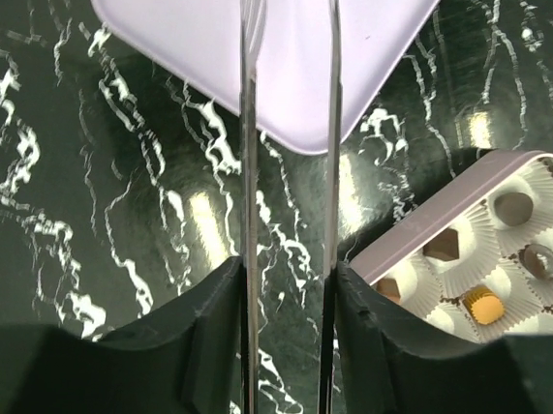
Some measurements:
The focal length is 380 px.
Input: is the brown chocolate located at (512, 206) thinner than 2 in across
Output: Yes
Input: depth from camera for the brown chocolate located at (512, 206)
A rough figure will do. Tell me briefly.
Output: Estimated at 12 in.
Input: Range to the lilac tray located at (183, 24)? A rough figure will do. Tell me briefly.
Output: That's 11 in.
